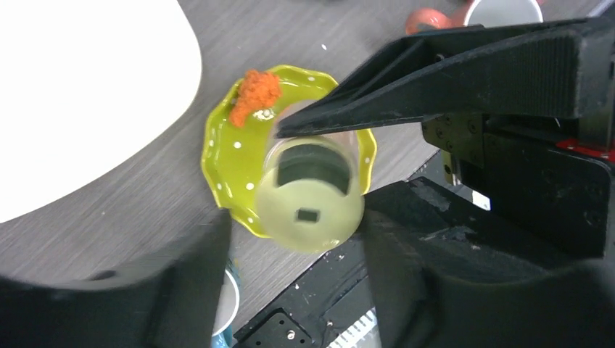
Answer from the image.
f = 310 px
**Question:** Could you tell me how far to the left or right the orange food scrap near <254, 94> is from the fingers?
(A) left 4.9 centimetres (B) right 4.9 centimetres
**Answer:** A

**Question:** Along the approach direction, how far is the orange food scrap near <254, 94> past the fingertips?
(A) 12.1 centimetres (B) 18.0 centimetres
**Answer:** B

**Question:** how far is the hand from the light green lid near <312, 192> at the finger tips
(A) 2.3 centimetres (B) 5.1 centimetres
**Answer:** A

